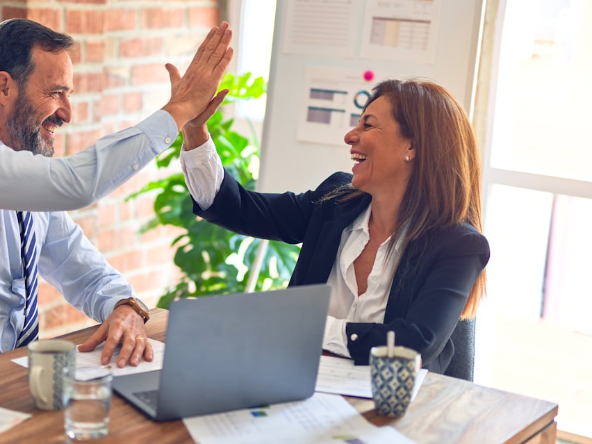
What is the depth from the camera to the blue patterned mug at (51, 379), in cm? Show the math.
Opposite edges: (51, 339), (51, 410)
Physical size across the view: about 11.1 cm
Size in the image = 410 - 339 = 71 px
Focal length: about 930 px
Distance = focal length * physical size / size in the image = 930 * 11.1 / 71 = 145.4 cm
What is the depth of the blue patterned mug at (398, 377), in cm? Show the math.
Opposite edges: (396, 345), (396, 418)
Physical size across the view: about 11.6 cm
Size in the image = 418 - 345 = 73 px
Distance = focal length * physical size / size in the image = 930 * 11.6 / 73 = 147.8 cm
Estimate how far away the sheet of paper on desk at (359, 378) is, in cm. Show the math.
Opposite edges: (318, 373), (420, 387)
Physical size across the view: about 18.6 cm
Size in the image = sqrt((420 - 318)^2 + (387 - 373)^2) = 103 px
Distance = focal length * physical size / size in the image = 930 * 18.6 / 103 = 167.9 cm
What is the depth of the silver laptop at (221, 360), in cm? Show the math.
Opposite edges: (115, 377), (322, 351)
Physical size across the view: about 32.2 cm
Size in the image = sqrt((322 - 115)^2 + (377 - 351)^2) = 209 px
Distance = focal length * physical size / size in the image = 930 * 32.2 / 209 = 143.3 cm
